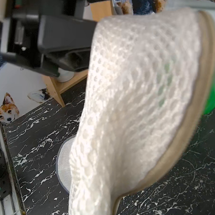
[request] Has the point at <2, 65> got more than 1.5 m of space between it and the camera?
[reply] No.
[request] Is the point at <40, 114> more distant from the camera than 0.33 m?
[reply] Yes.
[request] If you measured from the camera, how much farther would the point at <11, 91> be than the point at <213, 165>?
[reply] That's about 0.287 m.
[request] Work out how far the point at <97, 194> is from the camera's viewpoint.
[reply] It's roughly 0.078 m from the lens.
